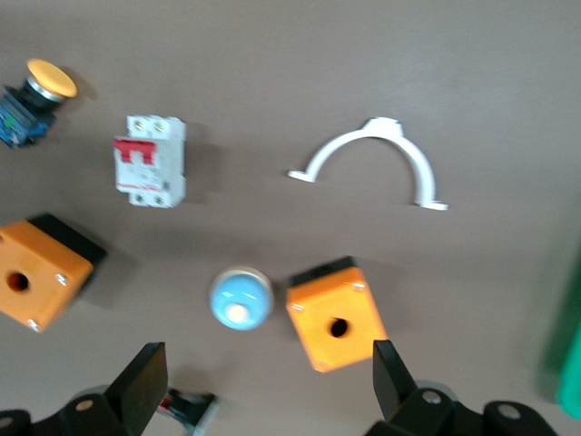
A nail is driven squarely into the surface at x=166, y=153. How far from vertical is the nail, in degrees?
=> 89 deg
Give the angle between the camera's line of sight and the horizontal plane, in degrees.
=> 75 deg
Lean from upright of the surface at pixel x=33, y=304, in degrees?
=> 89 deg
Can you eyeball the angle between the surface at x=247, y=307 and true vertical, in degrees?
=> 72 deg
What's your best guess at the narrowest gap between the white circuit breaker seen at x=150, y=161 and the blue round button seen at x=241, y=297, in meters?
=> 0.086 m
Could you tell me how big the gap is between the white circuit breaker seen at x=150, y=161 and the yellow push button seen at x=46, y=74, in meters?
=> 0.064 m
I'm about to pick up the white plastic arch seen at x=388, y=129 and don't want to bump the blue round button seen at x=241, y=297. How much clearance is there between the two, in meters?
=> 0.105 m
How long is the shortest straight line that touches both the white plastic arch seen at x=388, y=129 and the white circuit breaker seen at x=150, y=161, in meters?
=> 0.099 m
